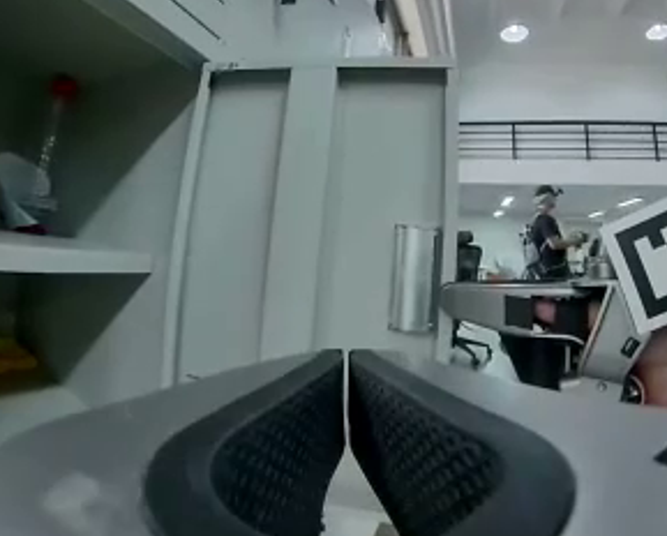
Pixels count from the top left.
(1) How far back from the lens is the spot at <102, 400>? Measure in millimetres. Reply in plain English.
Solution: Somewhere near 399 mm.
(2) Depth check: is the spot at <255, 40> in front of the spot at <324, 216> from the camera's point of view?
Solution: no
(3) depth from camera for the spot at <139, 292>
Measure in millimetres. Reply in plain English.
Solution: Roughly 365 mm.
(4) Give me the range from the camera to the spot at <169, 151>. Measure in millimetres. Reply in plain English.
Solution: I'd say 350 mm.
